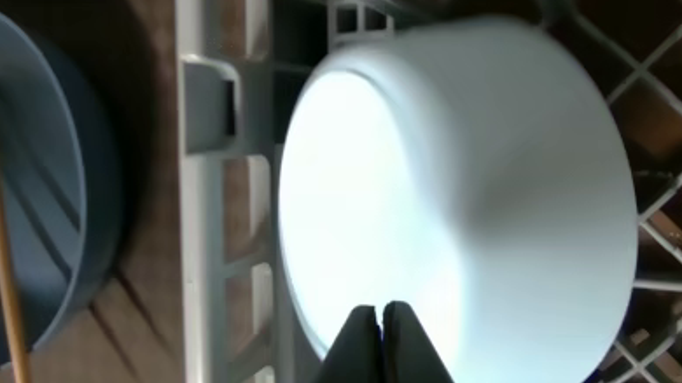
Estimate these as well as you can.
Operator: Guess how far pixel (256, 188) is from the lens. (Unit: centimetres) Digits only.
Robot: 21.3
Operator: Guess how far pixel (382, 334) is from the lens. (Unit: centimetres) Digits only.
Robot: 8.8
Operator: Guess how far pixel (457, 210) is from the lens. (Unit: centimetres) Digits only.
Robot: 13.2
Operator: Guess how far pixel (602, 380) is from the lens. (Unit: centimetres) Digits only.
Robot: 21.4
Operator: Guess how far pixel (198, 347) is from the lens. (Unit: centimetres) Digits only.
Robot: 19.0
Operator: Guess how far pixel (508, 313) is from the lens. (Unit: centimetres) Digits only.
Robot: 13.6
